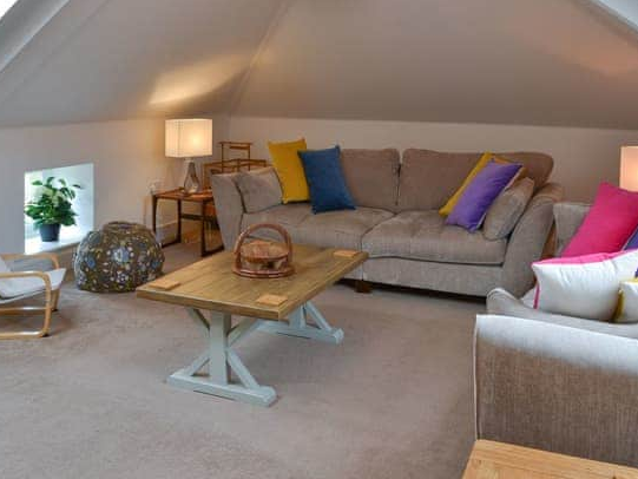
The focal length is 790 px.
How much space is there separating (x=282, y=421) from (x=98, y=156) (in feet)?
10.3

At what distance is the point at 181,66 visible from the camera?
5.64 metres

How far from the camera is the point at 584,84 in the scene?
5.60 meters

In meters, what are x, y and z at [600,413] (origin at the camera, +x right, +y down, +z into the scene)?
(0.80, 0.49, 2.24)

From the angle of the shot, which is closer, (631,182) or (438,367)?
(438,367)

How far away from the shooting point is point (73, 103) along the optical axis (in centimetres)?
510

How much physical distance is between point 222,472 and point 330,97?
4.34 meters

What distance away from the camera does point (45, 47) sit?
4154 millimetres

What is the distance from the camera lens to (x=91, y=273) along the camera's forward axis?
4.93 m

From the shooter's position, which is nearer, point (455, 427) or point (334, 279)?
point (455, 427)

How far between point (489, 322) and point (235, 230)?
3355 mm

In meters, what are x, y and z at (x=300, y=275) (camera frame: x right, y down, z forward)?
(-0.09, 0.18, 3.87)

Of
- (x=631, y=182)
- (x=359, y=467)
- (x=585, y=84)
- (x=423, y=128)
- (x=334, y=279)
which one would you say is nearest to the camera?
(x=359, y=467)

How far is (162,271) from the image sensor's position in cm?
537

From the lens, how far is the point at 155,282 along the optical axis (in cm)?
362

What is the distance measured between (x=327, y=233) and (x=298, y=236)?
201 millimetres

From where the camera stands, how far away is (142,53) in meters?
5.06

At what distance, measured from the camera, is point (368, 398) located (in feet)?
11.5

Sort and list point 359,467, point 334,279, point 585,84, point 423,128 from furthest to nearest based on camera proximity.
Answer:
point 423,128 > point 585,84 > point 334,279 > point 359,467

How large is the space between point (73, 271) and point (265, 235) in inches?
52.9

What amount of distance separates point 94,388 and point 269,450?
97 cm

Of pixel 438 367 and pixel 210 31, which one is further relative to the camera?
pixel 210 31

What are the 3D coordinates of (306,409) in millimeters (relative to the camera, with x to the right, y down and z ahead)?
(-55, 727, 3363)
